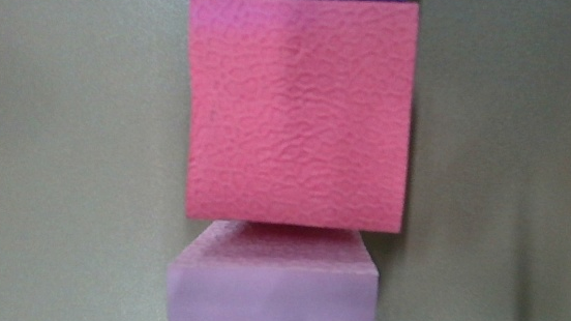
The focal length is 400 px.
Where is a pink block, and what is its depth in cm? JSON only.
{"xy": [302, 82], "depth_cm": 10.6}
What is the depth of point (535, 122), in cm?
16.2
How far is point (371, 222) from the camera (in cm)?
11.1
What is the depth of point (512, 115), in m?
0.162
